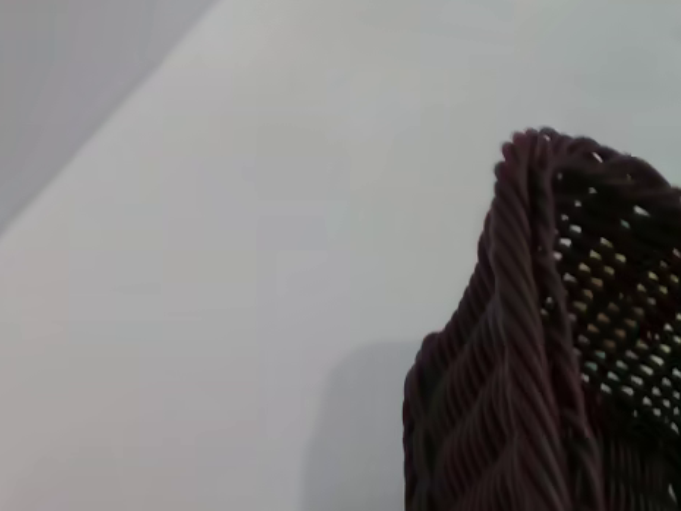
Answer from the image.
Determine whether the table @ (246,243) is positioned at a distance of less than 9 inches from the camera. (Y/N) N
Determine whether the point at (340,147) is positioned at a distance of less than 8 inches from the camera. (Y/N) N
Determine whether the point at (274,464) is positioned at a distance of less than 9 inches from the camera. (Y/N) N
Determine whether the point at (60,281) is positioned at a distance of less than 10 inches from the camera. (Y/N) N
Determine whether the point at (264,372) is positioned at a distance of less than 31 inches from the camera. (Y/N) Y
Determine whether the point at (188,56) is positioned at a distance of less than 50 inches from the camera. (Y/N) Y
